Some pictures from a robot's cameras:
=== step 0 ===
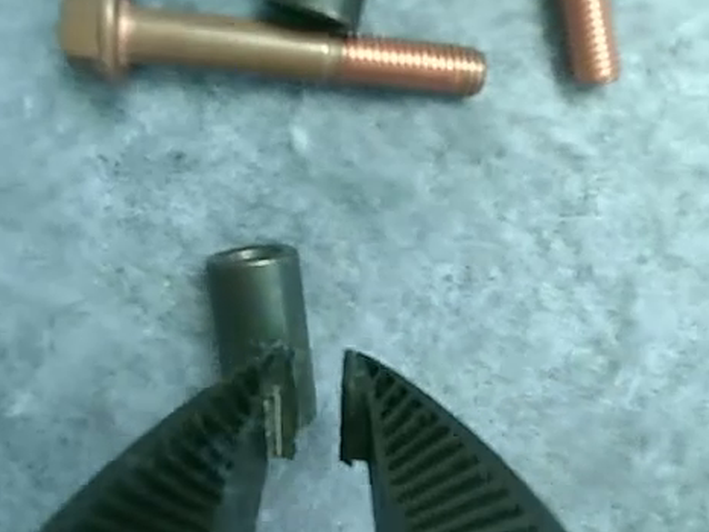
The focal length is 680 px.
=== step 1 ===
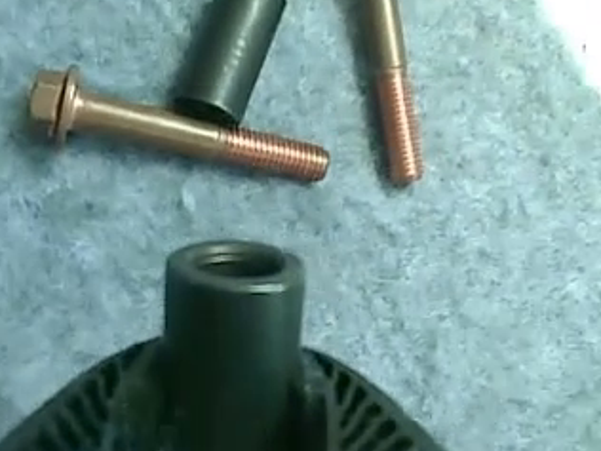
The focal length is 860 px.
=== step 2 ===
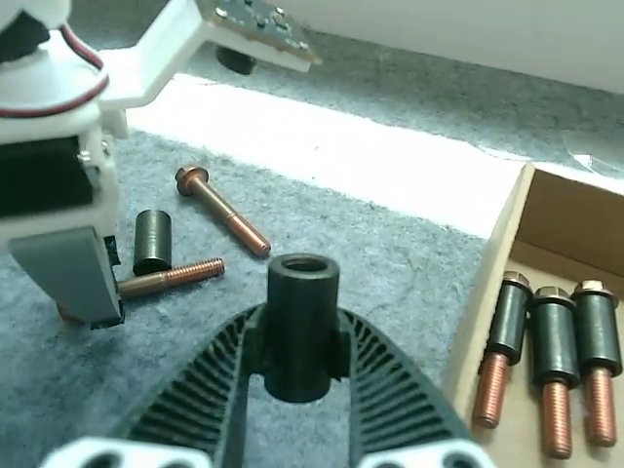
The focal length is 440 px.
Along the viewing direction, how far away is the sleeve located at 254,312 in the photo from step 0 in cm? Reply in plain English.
Roughly 13.2 cm from the viewpoint.
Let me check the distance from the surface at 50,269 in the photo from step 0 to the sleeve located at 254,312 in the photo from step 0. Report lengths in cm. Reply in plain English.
~4.3 cm
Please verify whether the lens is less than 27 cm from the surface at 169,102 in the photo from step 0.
yep
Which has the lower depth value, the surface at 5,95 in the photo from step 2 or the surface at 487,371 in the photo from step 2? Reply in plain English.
The surface at 5,95 in the photo from step 2, it seems.
